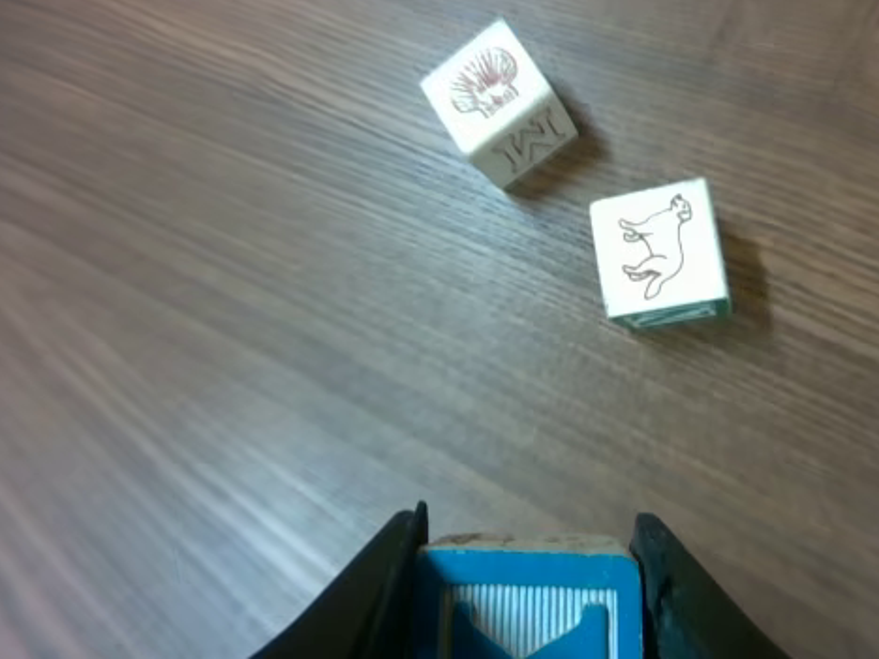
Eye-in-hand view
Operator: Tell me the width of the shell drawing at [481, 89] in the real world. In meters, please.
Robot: 0.021
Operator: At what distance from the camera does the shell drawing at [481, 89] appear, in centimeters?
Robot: 16.9
